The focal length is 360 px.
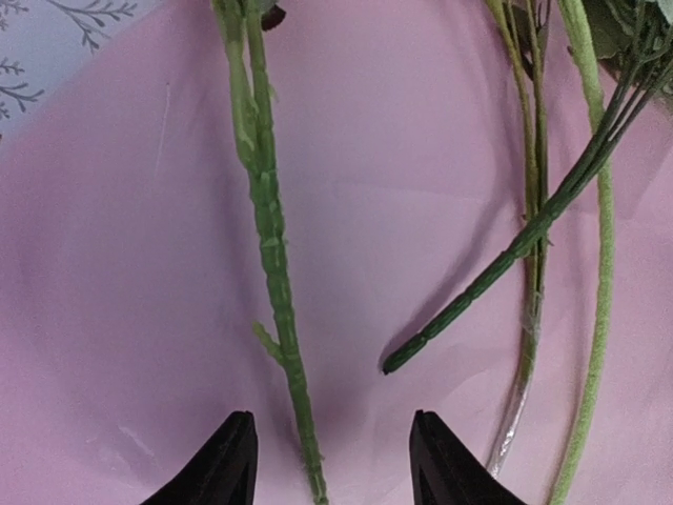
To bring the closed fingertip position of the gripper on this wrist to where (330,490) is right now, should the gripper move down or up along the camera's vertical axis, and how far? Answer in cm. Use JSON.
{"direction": "down", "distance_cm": 3.2}

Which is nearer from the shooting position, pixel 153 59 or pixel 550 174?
pixel 153 59

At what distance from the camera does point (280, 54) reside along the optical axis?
103mm

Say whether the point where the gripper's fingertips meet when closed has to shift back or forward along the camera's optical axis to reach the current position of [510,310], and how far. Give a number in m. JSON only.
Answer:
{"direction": "forward", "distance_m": 0.023}

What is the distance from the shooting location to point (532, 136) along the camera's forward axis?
0.370 ft

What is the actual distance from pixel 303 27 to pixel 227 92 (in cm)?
3.4

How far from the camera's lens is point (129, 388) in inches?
3.66

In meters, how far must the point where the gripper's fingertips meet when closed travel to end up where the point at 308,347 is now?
0.025

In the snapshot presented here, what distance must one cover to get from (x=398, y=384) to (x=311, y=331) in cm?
3.4

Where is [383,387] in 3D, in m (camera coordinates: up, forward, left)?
(-0.045, 0.108, -0.016)

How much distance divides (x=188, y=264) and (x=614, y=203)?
0.175 meters

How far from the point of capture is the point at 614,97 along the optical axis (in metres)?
0.098

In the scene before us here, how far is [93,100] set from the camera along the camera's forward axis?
3.58 inches

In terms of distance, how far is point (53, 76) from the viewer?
0.088 meters

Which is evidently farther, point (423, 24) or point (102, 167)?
point (423, 24)

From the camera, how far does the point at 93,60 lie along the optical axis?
0.091 m

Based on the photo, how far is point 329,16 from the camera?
106 millimetres

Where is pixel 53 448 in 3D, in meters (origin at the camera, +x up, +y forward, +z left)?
(-0.071, 0.086, 0.099)

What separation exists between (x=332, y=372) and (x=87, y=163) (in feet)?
0.329

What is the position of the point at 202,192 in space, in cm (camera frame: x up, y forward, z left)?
(1.6, 9.8, 3.8)

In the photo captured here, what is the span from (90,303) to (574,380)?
0.605 feet

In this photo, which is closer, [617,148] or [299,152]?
[299,152]

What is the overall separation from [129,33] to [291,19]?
0.056 m

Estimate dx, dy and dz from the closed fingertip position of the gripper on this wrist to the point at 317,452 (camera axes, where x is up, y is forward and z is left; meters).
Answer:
(-0.013, 0.007, 0.005)

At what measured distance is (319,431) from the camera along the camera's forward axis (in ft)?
0.342
